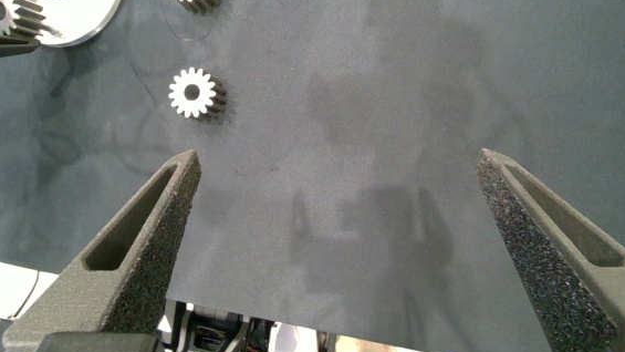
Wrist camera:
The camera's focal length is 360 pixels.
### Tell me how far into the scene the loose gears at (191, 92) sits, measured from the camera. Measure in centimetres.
30.3 centimetres

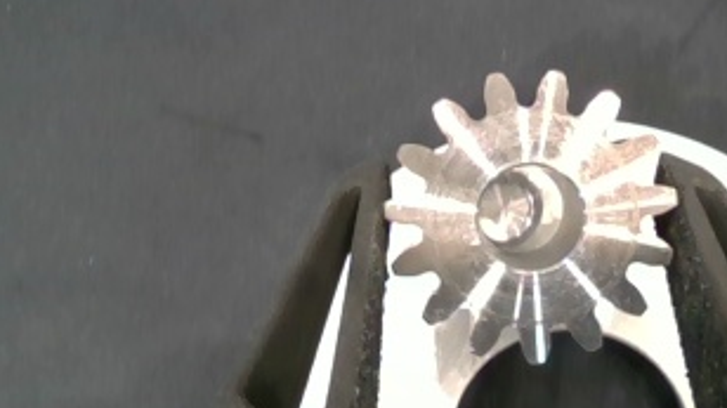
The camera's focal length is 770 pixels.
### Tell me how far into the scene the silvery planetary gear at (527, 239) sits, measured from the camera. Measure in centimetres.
10.5 centimetres

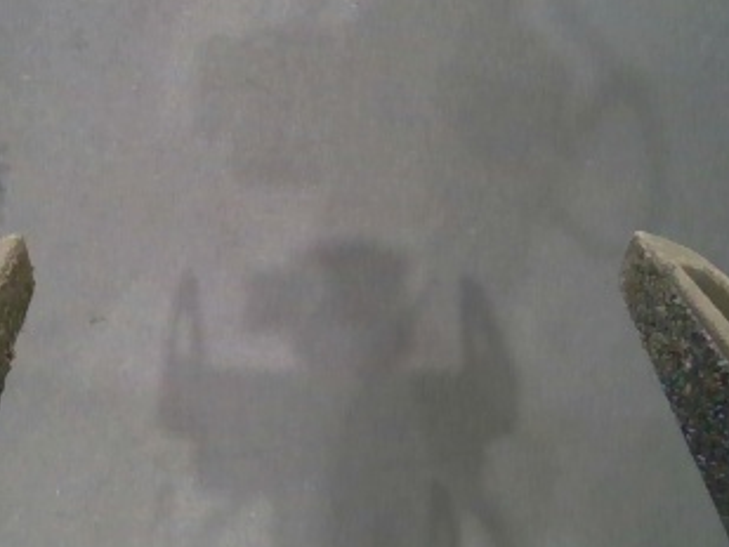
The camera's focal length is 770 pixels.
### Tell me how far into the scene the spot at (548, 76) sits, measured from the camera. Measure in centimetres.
28.5 centimetres

